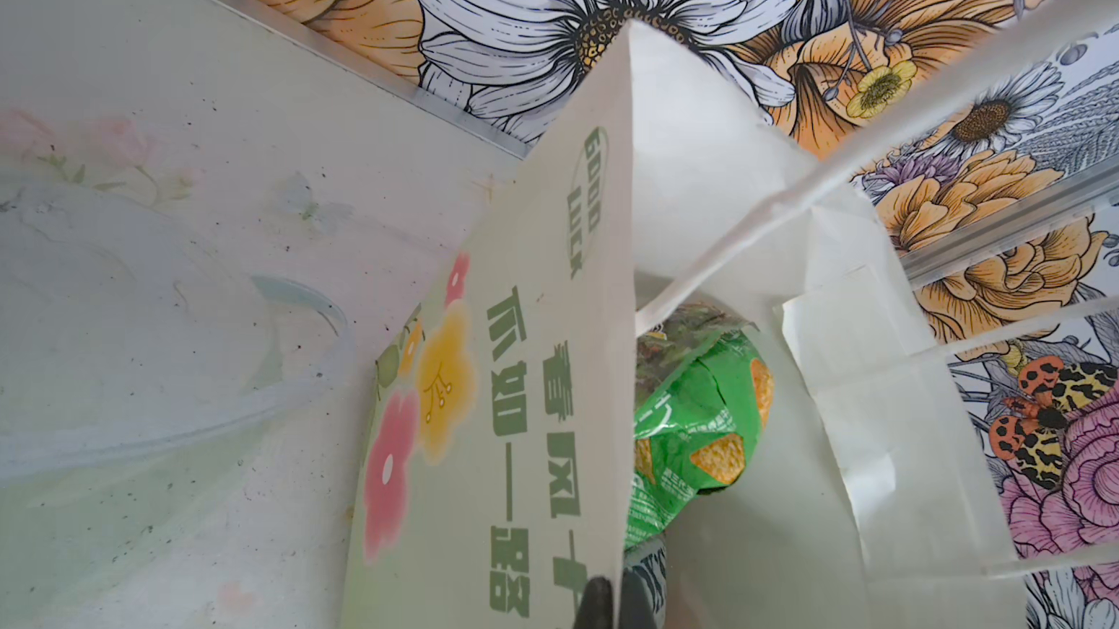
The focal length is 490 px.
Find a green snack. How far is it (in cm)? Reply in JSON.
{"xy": [702, 419], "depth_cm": 15.7}
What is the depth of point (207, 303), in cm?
27.1
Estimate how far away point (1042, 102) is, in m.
0.52
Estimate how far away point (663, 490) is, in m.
0.17
